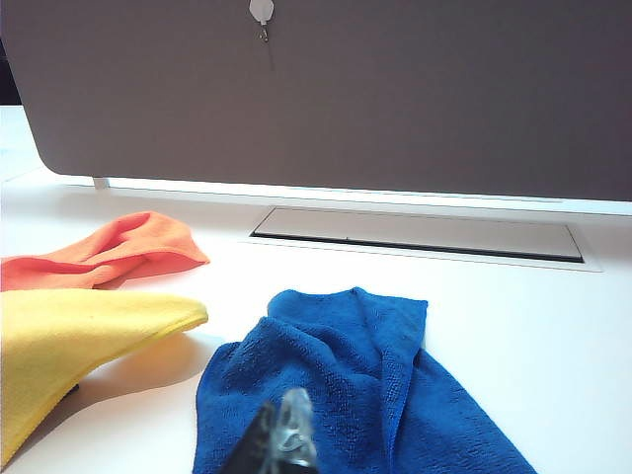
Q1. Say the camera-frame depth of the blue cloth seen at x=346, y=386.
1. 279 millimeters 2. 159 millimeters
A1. 1.

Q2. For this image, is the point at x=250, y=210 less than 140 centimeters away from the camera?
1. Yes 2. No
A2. 1.

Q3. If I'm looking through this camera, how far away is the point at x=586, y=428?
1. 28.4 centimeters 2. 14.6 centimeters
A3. 1.

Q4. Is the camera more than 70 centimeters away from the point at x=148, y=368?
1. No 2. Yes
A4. 1.

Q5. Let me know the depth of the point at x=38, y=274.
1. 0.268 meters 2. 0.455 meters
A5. 2.

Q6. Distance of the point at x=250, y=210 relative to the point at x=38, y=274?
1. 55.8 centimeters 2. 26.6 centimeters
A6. 2.

